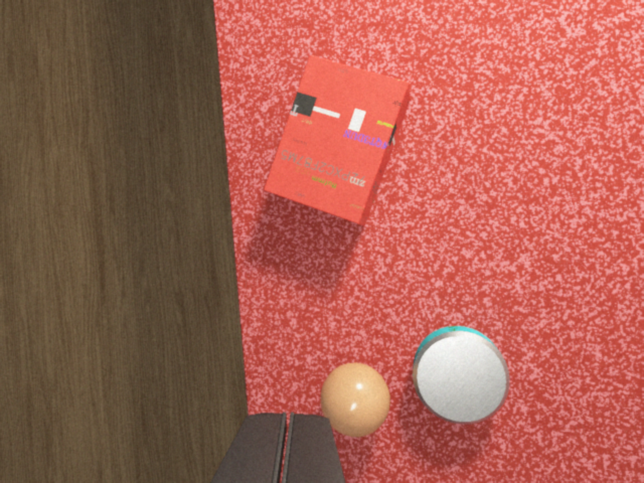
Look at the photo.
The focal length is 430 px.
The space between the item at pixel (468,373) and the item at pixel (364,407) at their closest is 25mm.
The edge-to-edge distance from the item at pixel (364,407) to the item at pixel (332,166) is 134mm.
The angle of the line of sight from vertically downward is 13 deg.
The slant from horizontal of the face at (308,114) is 0 deg.
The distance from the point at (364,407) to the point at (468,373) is 98mm.
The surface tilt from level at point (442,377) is 0 deg.
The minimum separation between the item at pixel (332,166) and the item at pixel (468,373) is 125mm.
